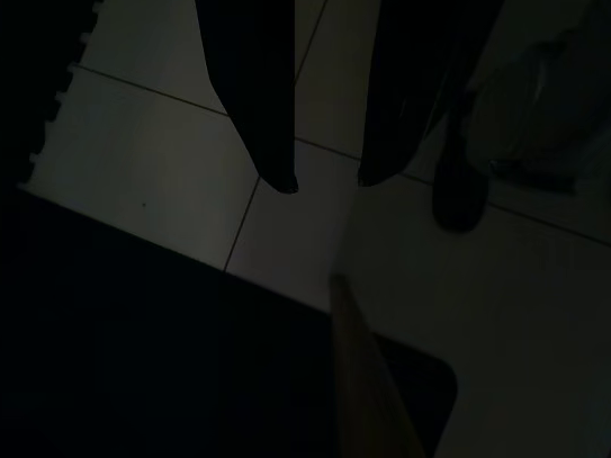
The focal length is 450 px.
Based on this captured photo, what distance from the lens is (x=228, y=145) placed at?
0.698m

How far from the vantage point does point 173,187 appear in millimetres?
708

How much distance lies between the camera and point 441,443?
0.637m

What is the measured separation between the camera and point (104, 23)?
744 mm

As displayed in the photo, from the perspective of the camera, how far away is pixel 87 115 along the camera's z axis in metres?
0.740

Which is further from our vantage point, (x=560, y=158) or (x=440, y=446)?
(x=440, y=446)

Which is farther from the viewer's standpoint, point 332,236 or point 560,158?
point 332,236

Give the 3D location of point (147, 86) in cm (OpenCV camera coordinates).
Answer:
(-25.7, -23.3, 72.6)

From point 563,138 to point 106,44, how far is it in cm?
72.3

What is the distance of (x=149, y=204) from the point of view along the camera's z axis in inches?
28.05

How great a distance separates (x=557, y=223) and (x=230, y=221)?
468 mm

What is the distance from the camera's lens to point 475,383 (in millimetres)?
634

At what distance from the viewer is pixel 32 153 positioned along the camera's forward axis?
740 millimetres

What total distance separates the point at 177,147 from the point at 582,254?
612mm

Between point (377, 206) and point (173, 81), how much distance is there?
15.04 inches

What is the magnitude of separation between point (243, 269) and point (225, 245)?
0.047 m

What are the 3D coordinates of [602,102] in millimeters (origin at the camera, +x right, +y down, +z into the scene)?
(149, -63, 229)

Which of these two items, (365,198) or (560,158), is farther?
(365,198)

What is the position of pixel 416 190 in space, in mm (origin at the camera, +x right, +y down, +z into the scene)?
(161, -55, 655)

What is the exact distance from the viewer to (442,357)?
2.101 feet

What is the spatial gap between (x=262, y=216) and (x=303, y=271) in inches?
4.10
